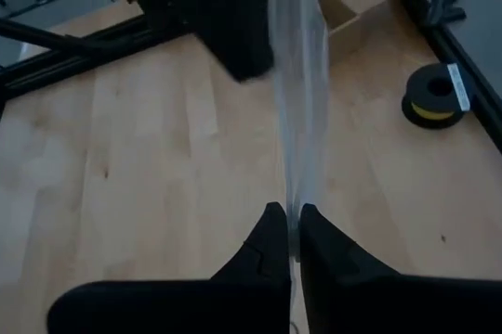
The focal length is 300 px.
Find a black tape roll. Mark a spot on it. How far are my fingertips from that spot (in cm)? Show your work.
Where the fingertips would meet: at (287, 219), depth ~ 10.9 cm
Black tape roll: at (434, 95), depth ~ 33.3 cm
Forward = object depth - fingertip depth = 33.3 - 10.9 = 22.4 cm
Right of the fingertips ~ 18.6 cm
Down from the fingertips ~ -10.0 cm
Straight-line distance = sqrt(forward**2 + right**2 + down**2) = sqrt(22.4**2 + 18.6**2 + (-10.0)**2) = 30.8 cm
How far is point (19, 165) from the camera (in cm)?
49.1
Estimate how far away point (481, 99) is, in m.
0.324
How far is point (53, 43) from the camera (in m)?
0.500
